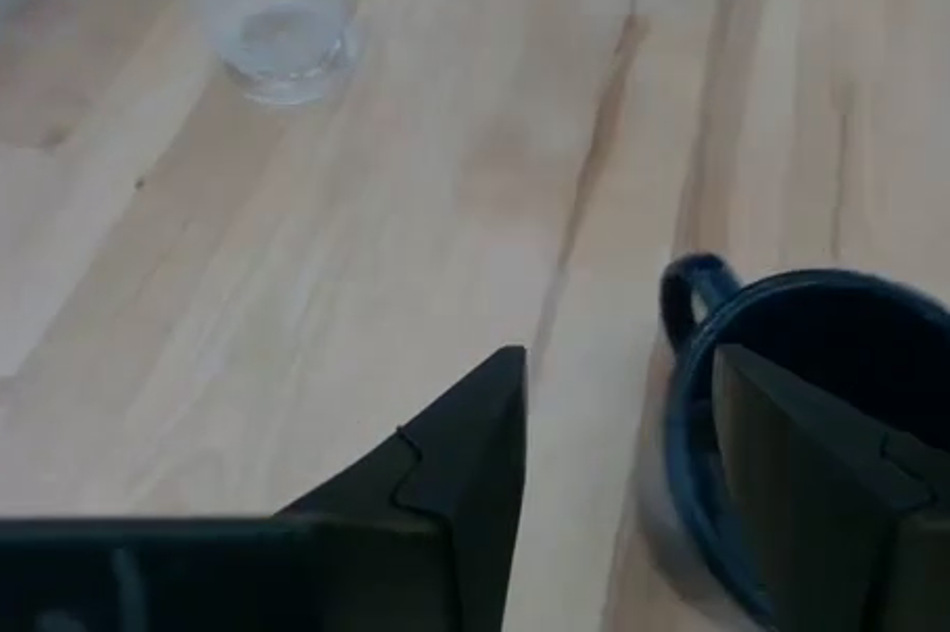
[request] Would the handle get closer to the centre if the camera's view shifted right?
A) no
B) yes
[reply] B) yes
[request] Would a person facing the camera need to reach to their left to get the handle?
A) yes
B) no
[reply] A) yes
[request] Suppose the robot wants the dark handled mug dead centre in its view. Should it rotate the camera left or right?
A) left
B) right
[reply] B) right
[request] Judged from the camera's view, is the sentence 'the dark handled mug is not on the gripper's left' false or true?
A) false
B) true
[reply] B) true
